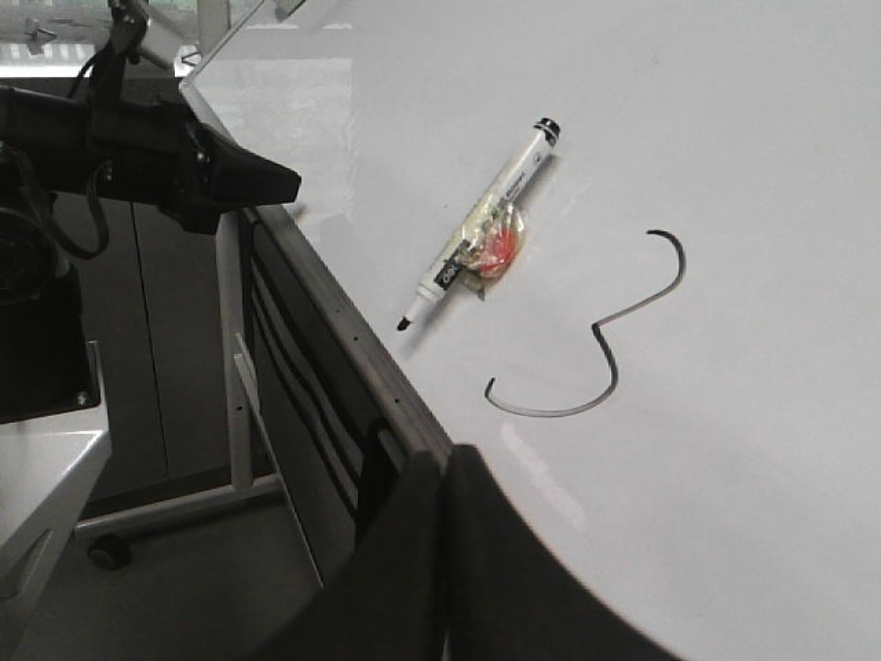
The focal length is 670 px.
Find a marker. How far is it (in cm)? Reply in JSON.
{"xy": [518, 171], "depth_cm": 35.4}
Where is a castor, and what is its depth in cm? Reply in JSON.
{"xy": [109, 552], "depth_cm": 123.8}
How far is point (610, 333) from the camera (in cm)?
29.6
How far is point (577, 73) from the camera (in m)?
0.402
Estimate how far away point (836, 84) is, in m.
0.291
